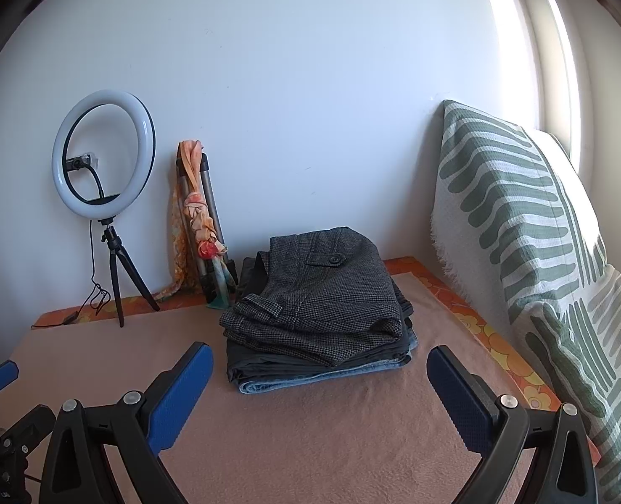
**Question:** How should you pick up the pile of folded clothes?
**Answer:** Support it from underneath, keeping it level.

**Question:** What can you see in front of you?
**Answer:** I see a stack of folded clothes on a blanket-covered surface, with a ring light on a tripod, an upright item wrapped in a patterned scarf and a green and white patterned cloth around it.

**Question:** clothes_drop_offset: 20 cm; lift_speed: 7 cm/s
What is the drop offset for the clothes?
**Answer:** The drop offset for the clothes is 20 cm.

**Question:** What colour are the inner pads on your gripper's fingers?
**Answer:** Blue.

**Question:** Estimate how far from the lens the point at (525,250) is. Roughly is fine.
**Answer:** Roughly 35 centimeters.

